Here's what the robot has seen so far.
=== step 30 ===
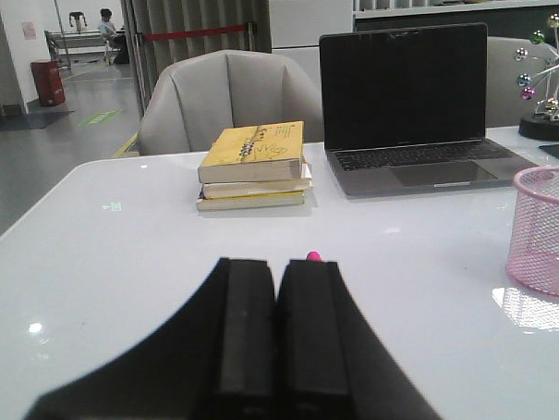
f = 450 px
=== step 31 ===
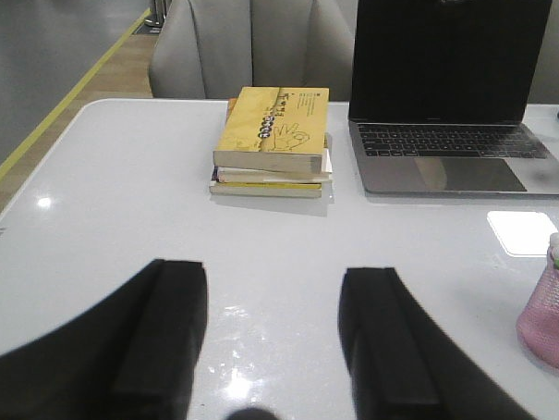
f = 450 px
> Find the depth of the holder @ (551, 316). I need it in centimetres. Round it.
Roughly 40 centimetres.
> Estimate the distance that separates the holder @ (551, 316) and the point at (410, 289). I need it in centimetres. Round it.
Roughly 13 centimetres.
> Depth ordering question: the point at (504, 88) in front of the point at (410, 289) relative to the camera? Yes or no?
No.
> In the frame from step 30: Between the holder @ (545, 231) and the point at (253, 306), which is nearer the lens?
The point at (253, 306).
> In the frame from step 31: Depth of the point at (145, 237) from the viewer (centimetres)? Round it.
Roughly 55 centimetres.
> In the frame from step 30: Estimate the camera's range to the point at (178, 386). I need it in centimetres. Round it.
Roughly 7 centimetres.
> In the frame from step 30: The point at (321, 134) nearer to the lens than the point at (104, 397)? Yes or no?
No.
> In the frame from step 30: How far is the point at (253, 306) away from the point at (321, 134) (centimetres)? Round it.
Roughly 104 centimetres.
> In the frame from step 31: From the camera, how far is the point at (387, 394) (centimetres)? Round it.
Roughly 7 centimetres.
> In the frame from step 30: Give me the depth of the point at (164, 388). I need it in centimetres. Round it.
Roughly 7 centimetres.
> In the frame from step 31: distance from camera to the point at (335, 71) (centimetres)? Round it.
Roughly 103 centimetres.
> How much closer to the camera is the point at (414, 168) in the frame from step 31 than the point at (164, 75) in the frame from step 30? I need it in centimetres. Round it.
48 centimetres.
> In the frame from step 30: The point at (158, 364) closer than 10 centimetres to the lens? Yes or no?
Yes.
